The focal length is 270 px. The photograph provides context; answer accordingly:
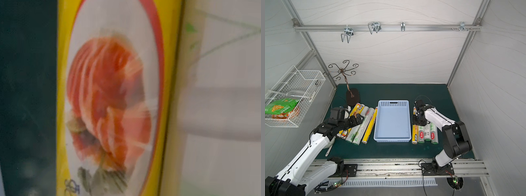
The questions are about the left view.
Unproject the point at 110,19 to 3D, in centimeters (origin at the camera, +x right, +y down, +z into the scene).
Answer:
(-0.7, -2.0, 8.1)

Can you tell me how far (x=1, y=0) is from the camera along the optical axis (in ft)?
0.393

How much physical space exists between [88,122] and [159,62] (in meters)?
0.027

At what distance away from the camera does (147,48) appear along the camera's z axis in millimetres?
83

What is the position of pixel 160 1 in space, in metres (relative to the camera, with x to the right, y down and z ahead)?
(0.007, -0.024, 0.083)

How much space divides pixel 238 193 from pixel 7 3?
4.48 inches

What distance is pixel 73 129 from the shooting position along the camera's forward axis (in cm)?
8.7

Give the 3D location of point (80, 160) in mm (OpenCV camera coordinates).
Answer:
(-17, 19, 86)

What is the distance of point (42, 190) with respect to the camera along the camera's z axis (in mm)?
129

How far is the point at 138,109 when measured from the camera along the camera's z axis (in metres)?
0.084

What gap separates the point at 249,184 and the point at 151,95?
0.036 meters

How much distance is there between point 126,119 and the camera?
0.274 ft

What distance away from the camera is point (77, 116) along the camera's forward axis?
8.6cm

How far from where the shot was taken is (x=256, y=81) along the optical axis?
77 mm

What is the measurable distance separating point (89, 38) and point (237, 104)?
45mm

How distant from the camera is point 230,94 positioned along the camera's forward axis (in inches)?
3.10

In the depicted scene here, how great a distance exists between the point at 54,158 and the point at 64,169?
0.040 m

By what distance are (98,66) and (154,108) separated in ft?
0.068
